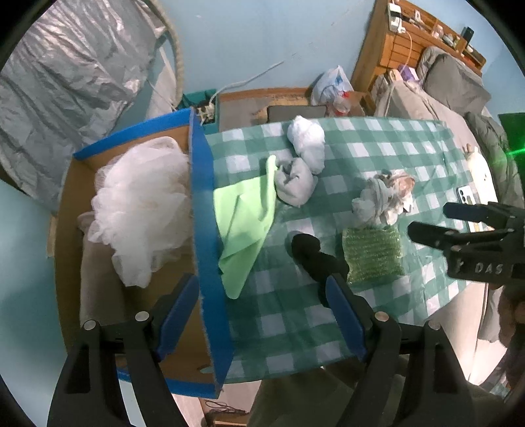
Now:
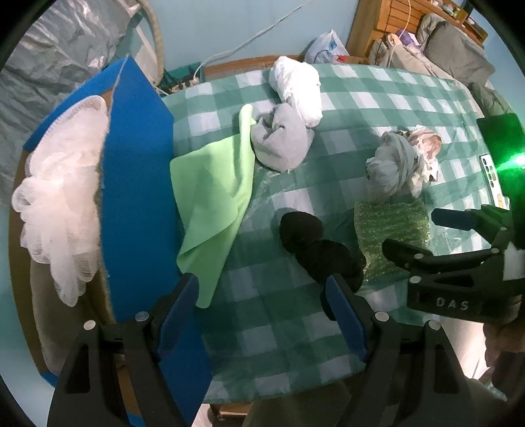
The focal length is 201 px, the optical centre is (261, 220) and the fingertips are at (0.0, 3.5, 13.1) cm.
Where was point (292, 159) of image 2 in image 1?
[302, 198]
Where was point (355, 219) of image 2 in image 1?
[343, 240]
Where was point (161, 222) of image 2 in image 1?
[208, 235]
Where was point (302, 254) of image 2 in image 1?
[306, 263]
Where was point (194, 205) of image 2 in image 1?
[232, 224]
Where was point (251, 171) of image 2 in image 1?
[273, 204]
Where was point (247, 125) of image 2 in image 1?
[272, 172]
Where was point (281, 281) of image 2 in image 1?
[290, 281]
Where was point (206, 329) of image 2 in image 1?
[232, 316]
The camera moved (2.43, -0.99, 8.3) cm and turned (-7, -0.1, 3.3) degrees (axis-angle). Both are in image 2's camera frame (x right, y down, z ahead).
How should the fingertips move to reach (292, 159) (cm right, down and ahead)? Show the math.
In image 1: (302, 198)
Lens distortion: too large to triangulate
Estimated depth ≈ 16.7 cm
Right of the camera ≈ 2.7 cm
Down from the camera ≈ -5.2 cm
Offset = (right, down, depth) - fingertips = (2.7, -5.2, 16.7) - (0.0, 3.5, 13.1) = (2.7, -8.7, 3.6) cm
Would the fingertips close on that exact spot? no
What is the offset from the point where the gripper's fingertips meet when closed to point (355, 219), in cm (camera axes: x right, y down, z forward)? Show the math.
In image 1: (343, 240)
Lens distortion: small
Corrected for the turn = (343, 240) rotated by (7, 0.1, -3.3) degrees = (343, 211)
Disparity in x = 343 - 355 = -12 px
Pixels from centre = 343 - 261 = 82 px
Depth = (focal length * move right - pixels from centre * move ahead) / disparity = (201 * 2.43 - 82 * 8.3) / (-12) = (488.43 - 680.6) / (-12) = -192.17 / (-12) = 16.0 cm
Right of the camera ≈ 8.1 cm
Down from the camera ≈ -0.1 cm
Offset = (right, down, depth) - fingertips = (8.1, -0.1, 16.0) - (0.0, 3.5, 13.1) = (8.1, -3.6, 2.9) cm
Would the fingertips close on that exact spot? no
